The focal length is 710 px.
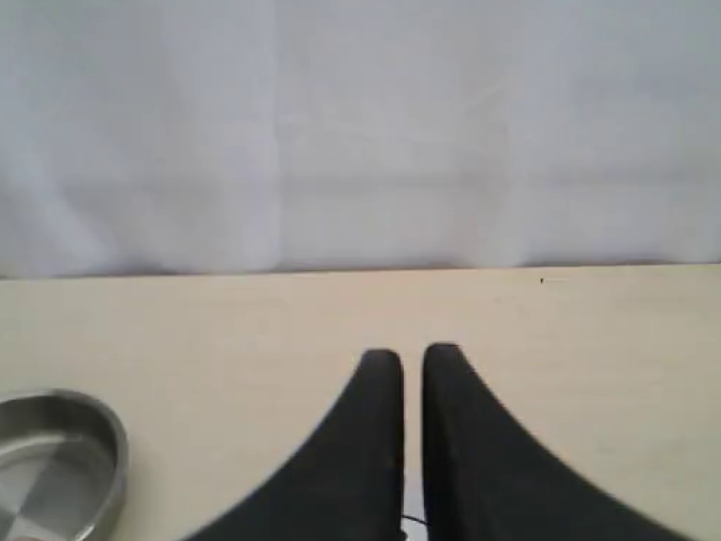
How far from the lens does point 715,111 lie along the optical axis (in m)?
0.64

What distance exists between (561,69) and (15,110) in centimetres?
50.4

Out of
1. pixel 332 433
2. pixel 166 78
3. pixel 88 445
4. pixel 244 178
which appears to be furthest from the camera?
pixel 244 178

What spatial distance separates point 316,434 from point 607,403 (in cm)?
56.2

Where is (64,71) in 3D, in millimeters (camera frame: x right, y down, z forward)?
(-266, -179, 644)

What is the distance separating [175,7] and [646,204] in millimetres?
483

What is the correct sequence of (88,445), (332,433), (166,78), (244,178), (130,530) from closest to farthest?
(332,433) → (130,530) → (88,445) → (166,78) → (244,178)

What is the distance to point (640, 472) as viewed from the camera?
21.50 inches

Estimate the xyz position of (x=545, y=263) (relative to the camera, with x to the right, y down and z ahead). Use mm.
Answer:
(200, -8, 761)

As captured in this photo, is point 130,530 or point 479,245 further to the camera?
point 479,245

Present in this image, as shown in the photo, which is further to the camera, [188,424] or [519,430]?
[188,424]

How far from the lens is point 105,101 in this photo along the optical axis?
661 millimetres

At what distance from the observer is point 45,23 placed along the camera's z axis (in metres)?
0.62

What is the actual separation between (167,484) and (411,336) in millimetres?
247

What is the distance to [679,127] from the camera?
2.136 feet

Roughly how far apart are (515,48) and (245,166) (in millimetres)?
279

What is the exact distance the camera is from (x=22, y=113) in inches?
26.47

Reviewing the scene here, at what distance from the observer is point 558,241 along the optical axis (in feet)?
2.43

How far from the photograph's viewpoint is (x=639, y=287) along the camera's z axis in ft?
2.34

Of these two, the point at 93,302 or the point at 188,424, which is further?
the point at 93,302

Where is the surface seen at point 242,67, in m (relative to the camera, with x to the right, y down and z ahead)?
(-0.105, -0.182, 0.633)

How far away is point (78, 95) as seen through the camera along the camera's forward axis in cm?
65.9

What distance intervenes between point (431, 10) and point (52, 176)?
15.99 inches
